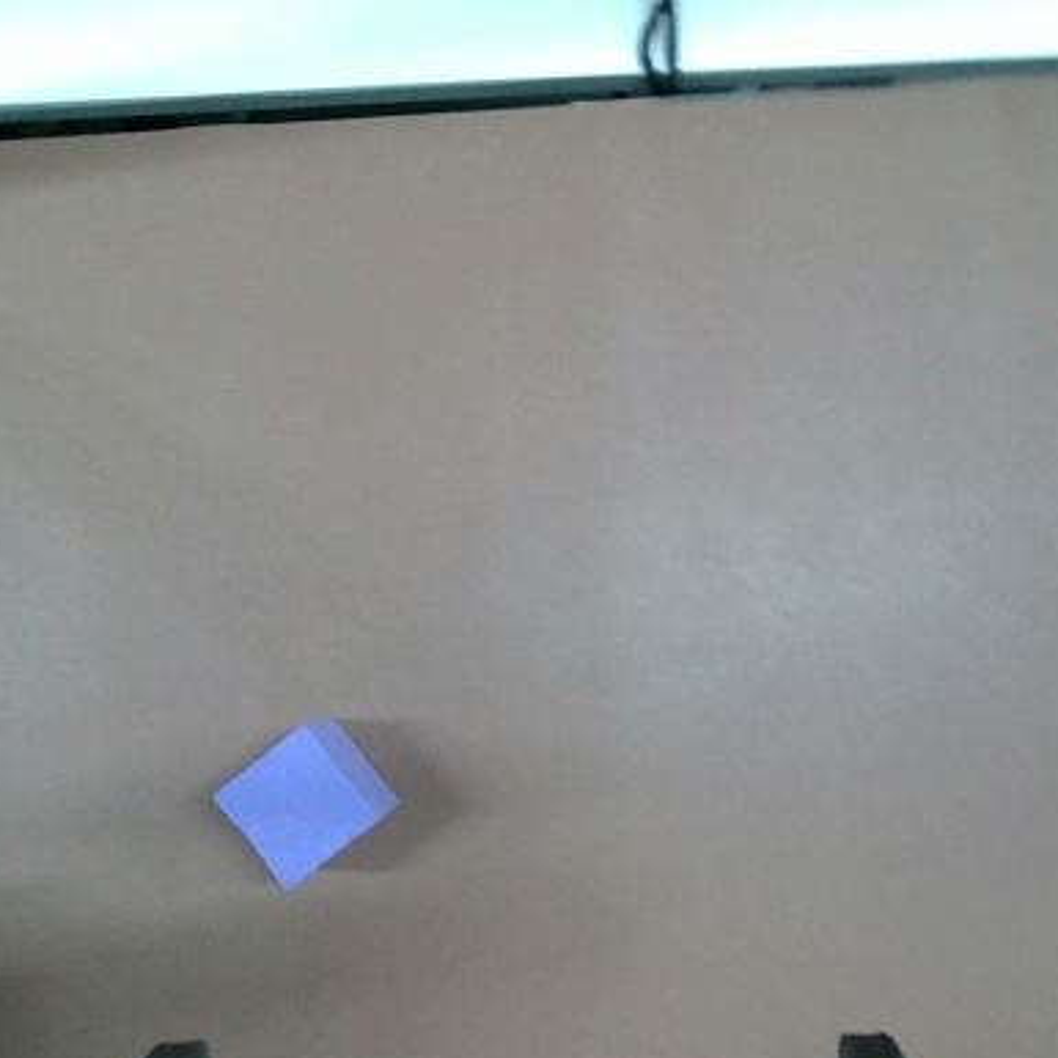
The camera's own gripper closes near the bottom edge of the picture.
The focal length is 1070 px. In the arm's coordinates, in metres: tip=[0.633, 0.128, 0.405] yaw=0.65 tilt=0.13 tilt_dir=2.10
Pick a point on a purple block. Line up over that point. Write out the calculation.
Purple block: at (309, 795)
Where the gripper would land: (562, 787)
Error right in the picture ≈ -0.119 m
Error up in the picture ≈ 0.004 m
Picture right, in the arm's axes = (cos(yaw), sin(yaw)) = (cos(0.65), sin(0.65)) = (0.796, 0.605)
Picture up, in the arm's axes = (-sin(yaw), cos(yaw)) = (-0.605, 0.796)
Move = error right × picture right + error up × picture up = -0.119 × (0.796, 0.605) + 0.004 × (-0.605, 0.796) = (-0.097, -0.069) m
New position = tip + move = (0.633, 0.128) + (-0.097, -0.069) = (0.536, 0.059) m
Length of the move = √((-0.097)² + (-0.069)²) = 0.119 m
Lined up to begin with (within 0.02 m)? 0.119 ≥ 0.02, so no
